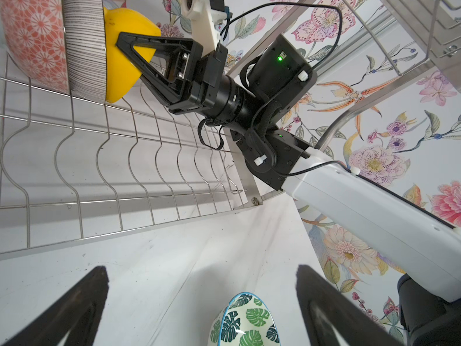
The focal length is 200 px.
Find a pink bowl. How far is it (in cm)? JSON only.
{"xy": [31, 15], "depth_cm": 15.5}
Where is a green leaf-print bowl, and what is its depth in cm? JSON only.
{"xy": [243, 326], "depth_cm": 28.8}
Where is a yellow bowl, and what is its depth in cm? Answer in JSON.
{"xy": [122, 19], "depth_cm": 20.5}
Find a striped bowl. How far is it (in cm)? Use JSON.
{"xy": [84, 17], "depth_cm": 18.1}
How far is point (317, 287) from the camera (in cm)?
7.9
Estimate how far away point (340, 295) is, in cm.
7.2
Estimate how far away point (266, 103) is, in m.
0.244
